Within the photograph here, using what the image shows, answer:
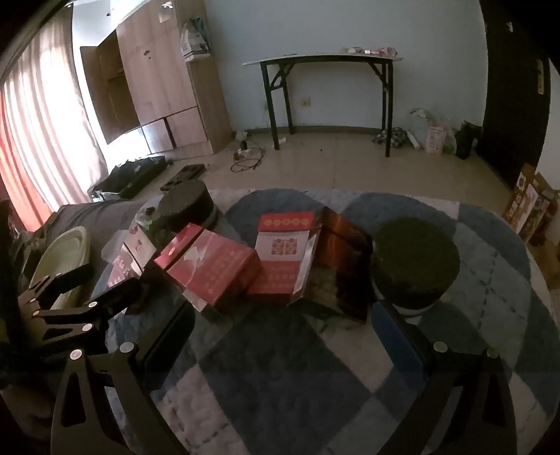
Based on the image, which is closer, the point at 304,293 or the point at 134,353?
the point at 134,353

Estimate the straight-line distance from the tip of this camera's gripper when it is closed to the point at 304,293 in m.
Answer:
0.019

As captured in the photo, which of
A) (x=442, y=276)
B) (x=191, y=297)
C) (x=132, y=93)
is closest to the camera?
(x=442, y=276)

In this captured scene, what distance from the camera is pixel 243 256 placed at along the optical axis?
171 mm

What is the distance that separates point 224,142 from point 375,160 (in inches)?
52.50

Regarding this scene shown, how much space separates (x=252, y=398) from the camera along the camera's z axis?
140 mm

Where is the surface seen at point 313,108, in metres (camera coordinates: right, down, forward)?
(0.294, -1.139, 1.596)

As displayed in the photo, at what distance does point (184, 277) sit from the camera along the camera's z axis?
0.553 ft

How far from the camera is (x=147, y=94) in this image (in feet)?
4.305

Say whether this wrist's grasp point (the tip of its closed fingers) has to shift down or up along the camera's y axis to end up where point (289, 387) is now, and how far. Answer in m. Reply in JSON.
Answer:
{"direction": "down", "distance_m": 0.078}

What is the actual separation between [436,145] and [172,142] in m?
2.261

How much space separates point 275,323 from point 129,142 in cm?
249.5

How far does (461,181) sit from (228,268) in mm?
1631

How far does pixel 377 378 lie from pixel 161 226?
0.954 ft

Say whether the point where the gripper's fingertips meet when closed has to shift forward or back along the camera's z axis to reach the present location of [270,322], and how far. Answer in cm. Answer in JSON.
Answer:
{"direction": "forward", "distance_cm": 5.3}

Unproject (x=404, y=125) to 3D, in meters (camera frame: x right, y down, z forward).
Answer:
(1.046, -0.966, 1.393)

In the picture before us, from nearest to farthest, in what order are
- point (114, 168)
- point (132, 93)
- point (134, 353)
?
point (134, 353), point (132, 93), point (114, 168)

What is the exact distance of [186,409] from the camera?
139 mm

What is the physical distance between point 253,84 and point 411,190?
5.023 feet

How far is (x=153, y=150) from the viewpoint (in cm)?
177.1

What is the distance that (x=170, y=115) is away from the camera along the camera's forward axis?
4.832 ft

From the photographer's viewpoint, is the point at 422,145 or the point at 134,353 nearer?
the point at 134,353

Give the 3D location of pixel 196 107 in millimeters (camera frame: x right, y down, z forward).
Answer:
(-660, -1074, 1410)

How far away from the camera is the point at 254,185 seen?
1298mm

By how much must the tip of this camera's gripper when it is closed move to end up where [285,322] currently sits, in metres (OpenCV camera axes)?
(0.004, 0.034, 0.050)

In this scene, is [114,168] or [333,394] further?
[114,168]

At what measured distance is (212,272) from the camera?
0.549 ft
